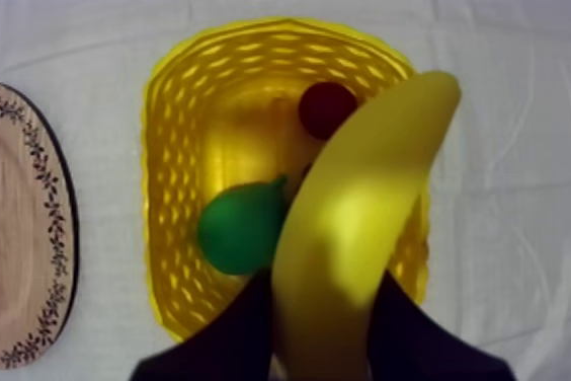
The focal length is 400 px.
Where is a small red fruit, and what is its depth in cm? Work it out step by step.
Position in the image: (325, 106)
Edge pixels: (304, 128), (343, 86)
Size in pixels = sqrt((343 - 304)^2 + (128 - 86)^2) = 57 px
Physical size: about 4.6 cm
Distance = focal length * physical size / size in pixels = 400 * 4.6 / 57 = 32.3 cm
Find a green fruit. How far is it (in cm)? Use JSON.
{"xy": [239, 227], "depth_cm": 26.4}
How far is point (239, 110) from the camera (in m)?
0.318
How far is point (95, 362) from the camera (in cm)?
30.3
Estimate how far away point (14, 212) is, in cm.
28.4
